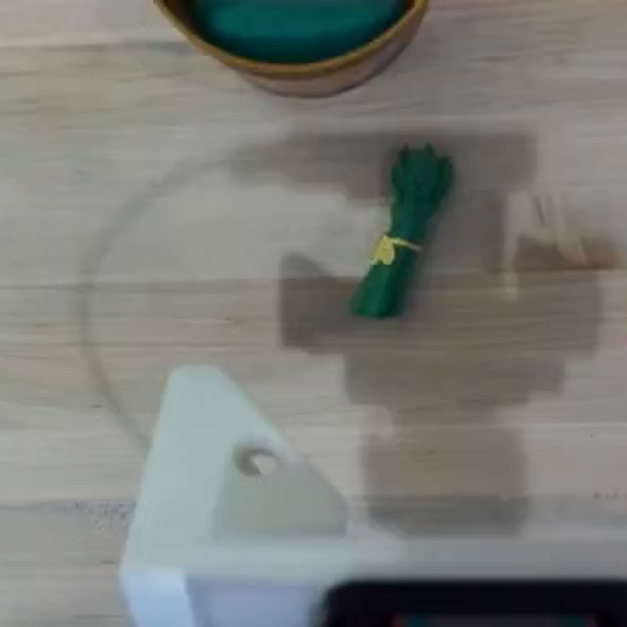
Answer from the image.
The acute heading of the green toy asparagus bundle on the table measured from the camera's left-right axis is 73°.
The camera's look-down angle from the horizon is 85°.
